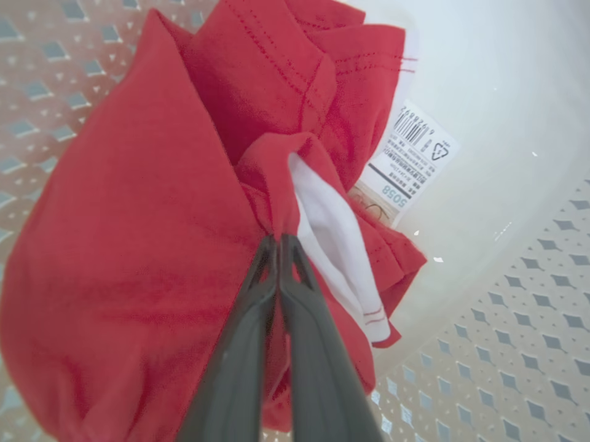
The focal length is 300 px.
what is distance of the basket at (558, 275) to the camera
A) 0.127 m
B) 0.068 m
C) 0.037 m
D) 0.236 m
A) 0.127 m

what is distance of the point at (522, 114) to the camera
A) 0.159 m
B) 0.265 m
A) 0.159 m

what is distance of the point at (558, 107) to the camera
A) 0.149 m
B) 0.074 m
A) 0.149 m

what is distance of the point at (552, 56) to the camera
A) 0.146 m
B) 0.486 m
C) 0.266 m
A) 0.146 m

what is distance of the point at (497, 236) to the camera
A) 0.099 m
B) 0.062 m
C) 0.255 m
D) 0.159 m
D) 0.159 m

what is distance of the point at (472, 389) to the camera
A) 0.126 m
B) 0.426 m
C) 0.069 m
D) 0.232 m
A) 0.126 m

